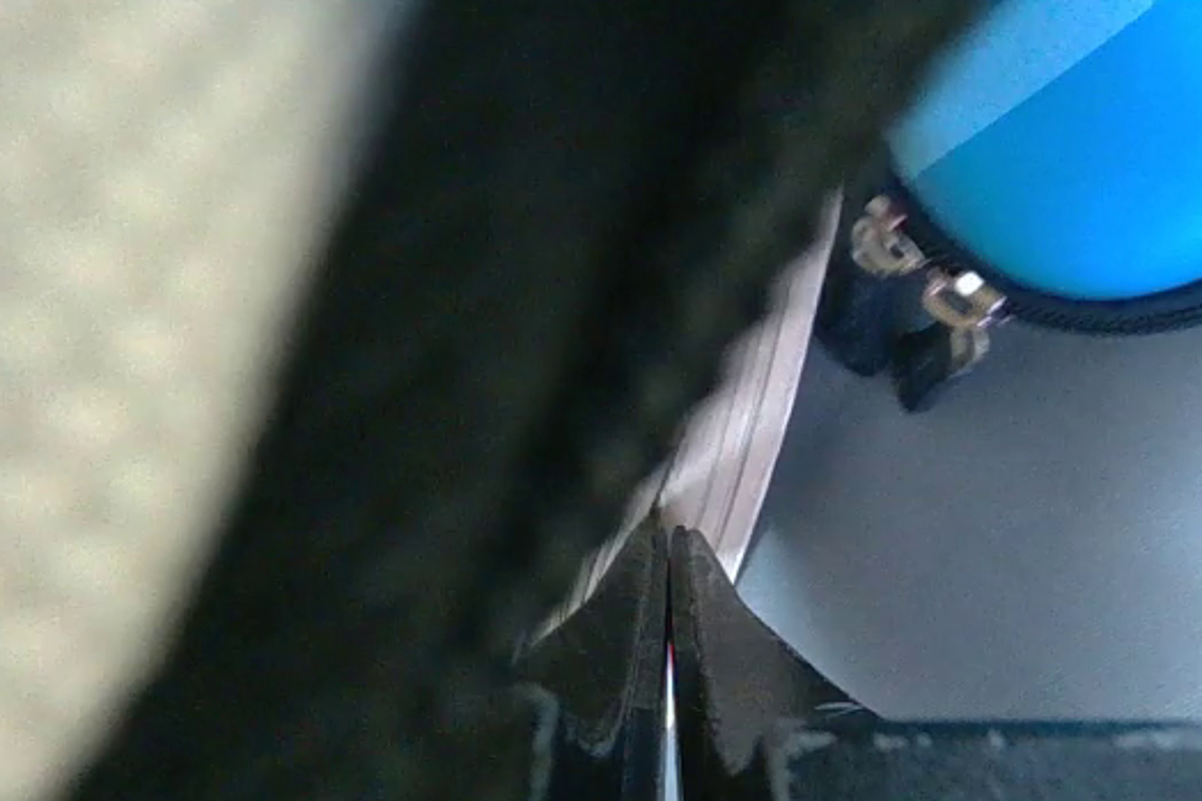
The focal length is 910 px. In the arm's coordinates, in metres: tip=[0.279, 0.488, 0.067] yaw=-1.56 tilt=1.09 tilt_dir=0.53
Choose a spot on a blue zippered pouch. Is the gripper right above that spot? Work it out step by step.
Blue zippered pouch: at (1164, 81)
Where the gripper would land: (778, 533)
Offset right in the image: about 0.077 m
Offset up in the image: about 0.055 m
Image right, in the arm's axes = (cos(yaw), sin(yaw)) = (cos(-1.56), sin(-1.56)) = (0.011, -1.000)
Image up, in the arm's axes = (-sin(yaw), cos(yaw)) = (1.000, 0.011)
Move = offset right * image right + offset up * image up = 0.077 * (0.011, -1.000) + 0.055 * (1.000, 0.011) = (0.056, -0.076) m
Target = tip + move = (0.279, 0.488) + (0.056, -0.076) = (0.335, 0.412) m
Distance to move = sqrt(0.056^2 + (-0.076)^2) = 0.094 m
Lined up (within 0.02 m)? 0.094 >= 0.02, so no
